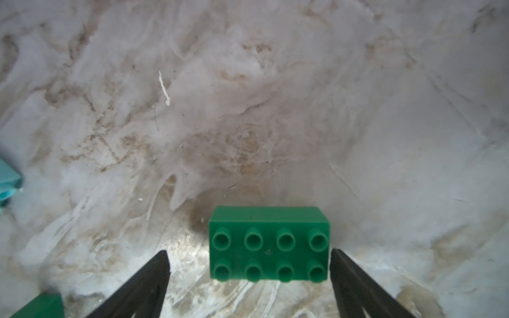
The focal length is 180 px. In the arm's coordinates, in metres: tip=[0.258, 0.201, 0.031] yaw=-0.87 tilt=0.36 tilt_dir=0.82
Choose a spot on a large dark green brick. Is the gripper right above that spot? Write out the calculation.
Large dark green brick: at (268, 245)
Spot straight below the gripper: (251, 259)
Gap right in the picture ≈ 0.009 m
Gap up in the picture ≈ 0.011 m
Picture right, in the arm's axes = (cos(yaw), sin(yaw)) = (cos(-0.87), sin(-0.87)) = (0.645, -0.764)
Picture up, in the arm's axes = (-sin(yaw), cos(yaw)) = (0.764, 0.645)
Move = gap right · picture right + gap up · picture up = 0.009 · (0.645, -0.764) + 0.011 · (0.764, 0.645) = (0.014, 0.000) m
New position = tip + move = (0.258, 0.201) + (0.014, 0.000) = (0.272, 0.201) m
Distance to move = √(0.014² + 0.000²) = 0.014 m
Lined up (within 0.02 m)? 0.014 < 0.02, so yes
